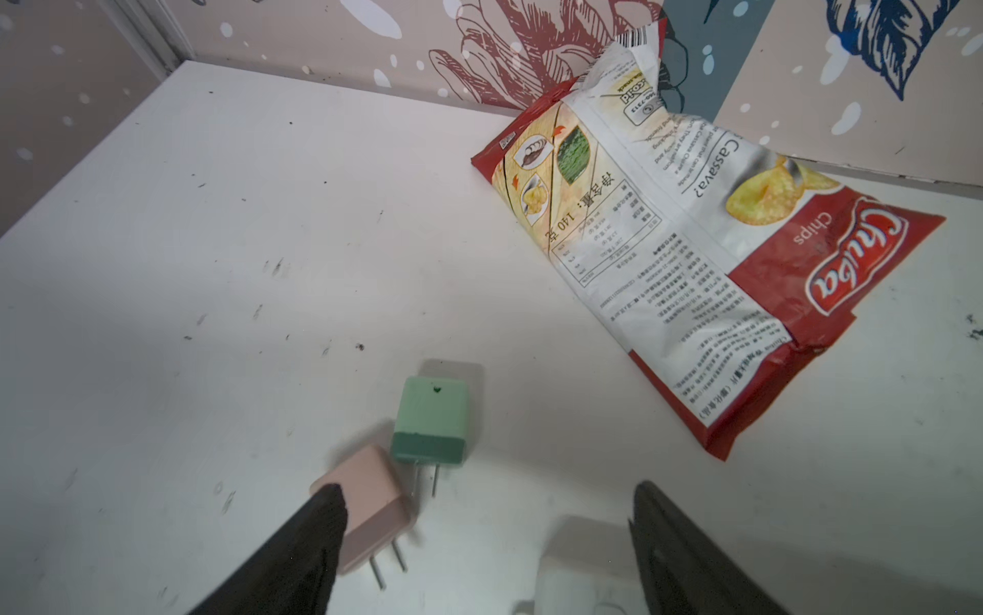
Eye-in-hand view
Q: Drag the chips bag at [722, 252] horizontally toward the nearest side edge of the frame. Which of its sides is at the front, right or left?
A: right
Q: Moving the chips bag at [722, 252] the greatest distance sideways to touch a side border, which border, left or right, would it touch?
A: left
